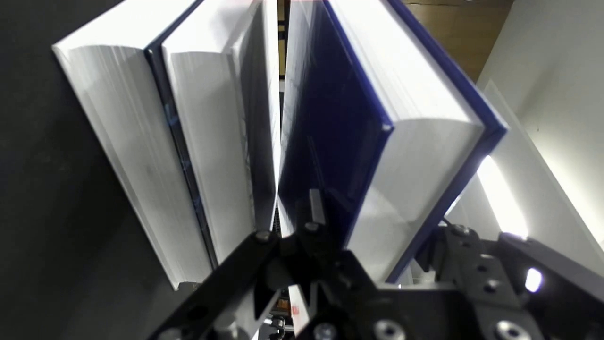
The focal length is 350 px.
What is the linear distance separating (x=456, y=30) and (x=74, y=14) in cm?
331.8

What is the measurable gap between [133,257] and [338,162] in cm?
19.2

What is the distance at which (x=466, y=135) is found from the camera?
9.4 centimetres

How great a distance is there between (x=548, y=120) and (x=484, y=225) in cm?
95.4

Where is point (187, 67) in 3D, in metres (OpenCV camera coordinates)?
(-0.056, -0.050, 0.167)

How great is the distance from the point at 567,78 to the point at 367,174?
2795mm

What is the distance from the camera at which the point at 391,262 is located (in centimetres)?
14.2

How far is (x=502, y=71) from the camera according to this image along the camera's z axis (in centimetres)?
287.6

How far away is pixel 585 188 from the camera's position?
2.09m

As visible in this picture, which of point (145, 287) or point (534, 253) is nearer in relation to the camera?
point (534, 253)

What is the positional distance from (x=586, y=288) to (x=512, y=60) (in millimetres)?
3246

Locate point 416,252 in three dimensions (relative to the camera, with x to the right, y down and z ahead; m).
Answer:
(0.046, 0.033, 0.138)

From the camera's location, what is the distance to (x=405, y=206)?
0.12 meters

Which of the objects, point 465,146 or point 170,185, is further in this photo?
point 170,185

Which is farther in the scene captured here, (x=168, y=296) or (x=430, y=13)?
(x=430, y=13)

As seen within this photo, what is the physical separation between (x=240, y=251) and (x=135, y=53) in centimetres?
11.3

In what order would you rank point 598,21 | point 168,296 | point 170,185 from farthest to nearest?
point 598,21
point 168,296
point 170,185

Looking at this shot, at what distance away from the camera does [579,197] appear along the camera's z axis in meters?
2.14

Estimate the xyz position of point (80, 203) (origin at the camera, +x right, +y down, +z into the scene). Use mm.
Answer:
(-122, 18, 189)

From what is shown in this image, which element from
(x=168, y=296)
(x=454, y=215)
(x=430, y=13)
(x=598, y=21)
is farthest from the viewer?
(x=454, y=215)

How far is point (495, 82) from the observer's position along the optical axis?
2.97 meters

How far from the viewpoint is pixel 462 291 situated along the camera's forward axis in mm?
92

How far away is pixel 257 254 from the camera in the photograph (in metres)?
0.11
